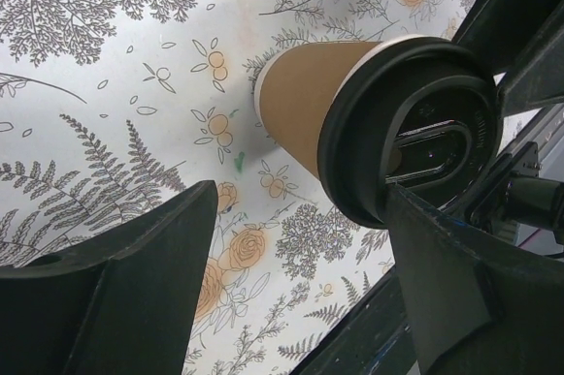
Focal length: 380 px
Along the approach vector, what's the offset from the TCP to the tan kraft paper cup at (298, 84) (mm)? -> 57 millimeters
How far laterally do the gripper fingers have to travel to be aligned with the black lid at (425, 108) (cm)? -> Right 4.9 centimeters
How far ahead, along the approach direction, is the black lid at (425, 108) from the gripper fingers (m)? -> 0.024 meters
